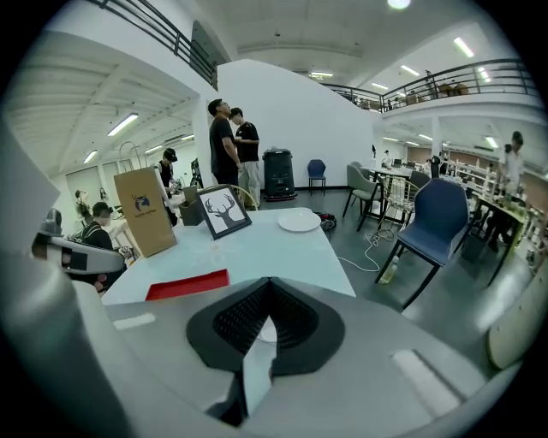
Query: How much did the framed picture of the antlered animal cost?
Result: I can't tell its price from the photo.
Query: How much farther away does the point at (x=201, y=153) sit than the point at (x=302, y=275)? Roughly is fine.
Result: 198 cm.
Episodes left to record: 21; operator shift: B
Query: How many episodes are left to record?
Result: There are 21 episodes left to record.
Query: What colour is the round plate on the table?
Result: The plate is white.
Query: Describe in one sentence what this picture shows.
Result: A wide-angle view from a gripper shows a light-coloured table with several items on it, in a large indoor workspace with people, chairs and an upper level with railings.
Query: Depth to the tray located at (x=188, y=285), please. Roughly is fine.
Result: 24 cm.
